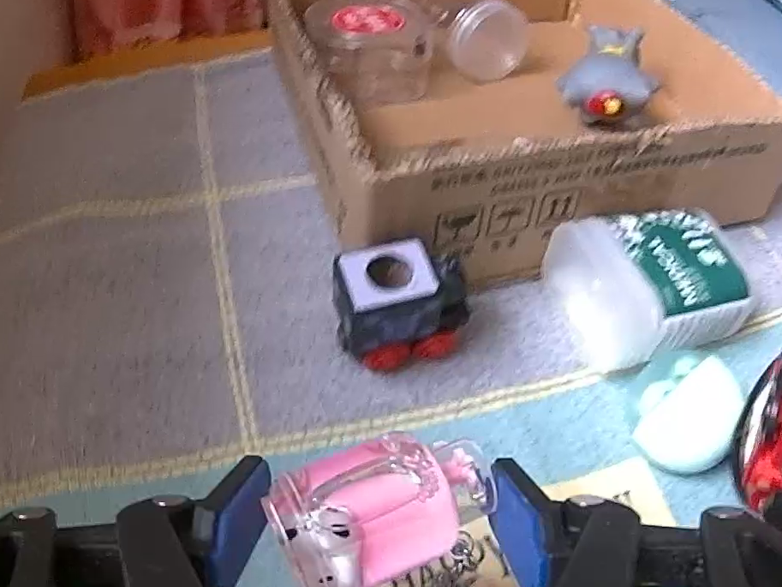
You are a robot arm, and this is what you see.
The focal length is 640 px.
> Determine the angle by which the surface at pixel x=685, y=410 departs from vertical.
83 degrees.
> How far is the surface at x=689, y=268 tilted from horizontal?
1 degree.
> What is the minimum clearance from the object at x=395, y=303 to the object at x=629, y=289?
4.9 centimeters.
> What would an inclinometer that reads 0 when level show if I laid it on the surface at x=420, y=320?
88 degrees.
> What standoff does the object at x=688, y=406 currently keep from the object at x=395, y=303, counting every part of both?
7.4 centimeters.
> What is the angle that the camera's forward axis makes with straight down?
41 degrees.
